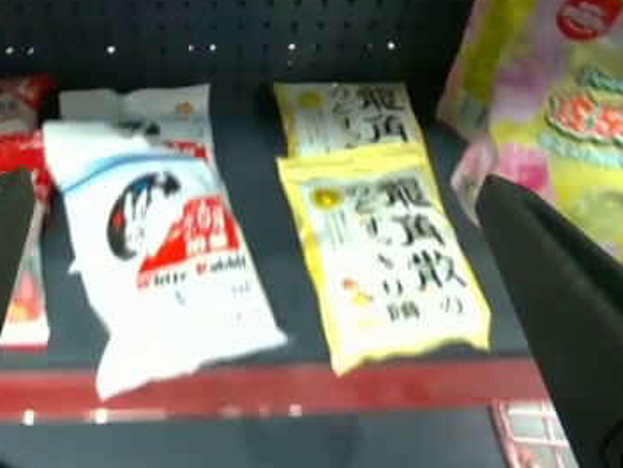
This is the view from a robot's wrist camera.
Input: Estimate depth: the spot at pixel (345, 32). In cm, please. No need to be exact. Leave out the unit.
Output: 53
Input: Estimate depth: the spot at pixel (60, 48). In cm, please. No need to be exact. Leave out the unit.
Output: 49
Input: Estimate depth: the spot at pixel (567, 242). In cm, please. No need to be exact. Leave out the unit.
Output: 11
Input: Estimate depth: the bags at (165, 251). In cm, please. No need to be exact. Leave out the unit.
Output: 40
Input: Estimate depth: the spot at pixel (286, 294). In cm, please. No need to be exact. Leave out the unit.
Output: 44
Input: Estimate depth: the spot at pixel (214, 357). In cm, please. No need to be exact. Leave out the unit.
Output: 39
